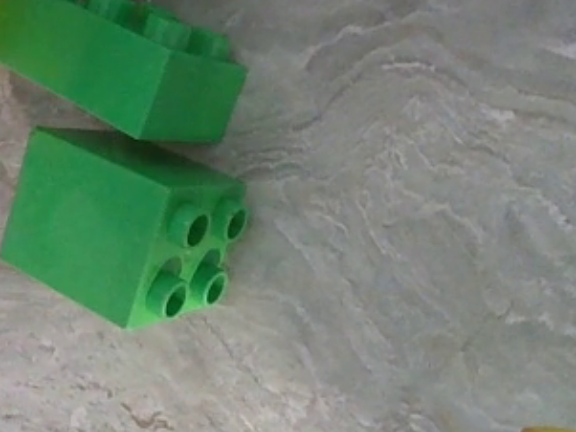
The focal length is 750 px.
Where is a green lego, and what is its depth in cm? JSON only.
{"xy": [123, 224], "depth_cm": 15.2}
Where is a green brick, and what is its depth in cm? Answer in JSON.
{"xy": [154, 75], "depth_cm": 14.6}
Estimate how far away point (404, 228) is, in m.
0.16
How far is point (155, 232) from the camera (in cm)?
14.9
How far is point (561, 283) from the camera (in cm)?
14.7
